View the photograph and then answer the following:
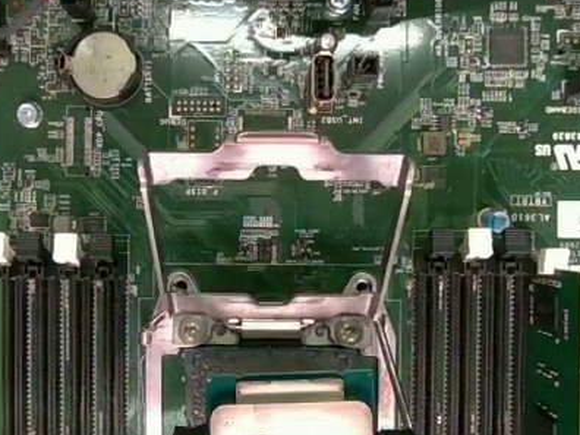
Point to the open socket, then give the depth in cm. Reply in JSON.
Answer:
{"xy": [281, 369], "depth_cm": 15.2}

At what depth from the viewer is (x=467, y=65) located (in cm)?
18.1

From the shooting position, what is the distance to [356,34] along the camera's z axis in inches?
7.05

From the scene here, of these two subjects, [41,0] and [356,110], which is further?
[356,110]

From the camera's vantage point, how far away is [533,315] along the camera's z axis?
17.1cm

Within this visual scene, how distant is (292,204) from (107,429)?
0.089 meters

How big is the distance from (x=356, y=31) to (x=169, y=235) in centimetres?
8.5

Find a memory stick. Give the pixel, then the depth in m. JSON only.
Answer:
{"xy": [555, 369], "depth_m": 0.160}

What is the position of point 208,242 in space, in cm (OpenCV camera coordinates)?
(-2.5, 0.8, 17.6)

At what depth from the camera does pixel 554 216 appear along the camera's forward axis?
182mm

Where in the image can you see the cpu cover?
(274,161)

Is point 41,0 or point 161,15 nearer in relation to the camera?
point 41,0

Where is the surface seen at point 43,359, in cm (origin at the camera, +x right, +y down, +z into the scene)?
(-7.5, 4.3, 17.0)

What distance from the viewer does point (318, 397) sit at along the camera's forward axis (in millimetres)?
149

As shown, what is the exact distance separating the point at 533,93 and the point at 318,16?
0.230ft

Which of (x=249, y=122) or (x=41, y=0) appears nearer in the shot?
(x=41, y=0)

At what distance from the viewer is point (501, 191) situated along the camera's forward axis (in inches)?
7.12

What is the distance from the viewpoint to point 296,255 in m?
0.178

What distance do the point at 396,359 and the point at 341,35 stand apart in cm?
10.0

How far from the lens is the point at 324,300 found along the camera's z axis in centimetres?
16.9
